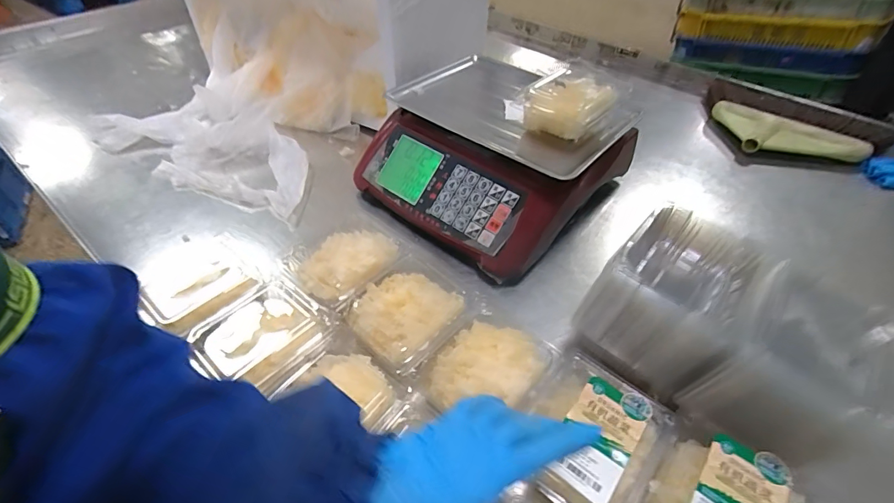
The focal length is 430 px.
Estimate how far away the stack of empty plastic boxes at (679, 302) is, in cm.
45.0
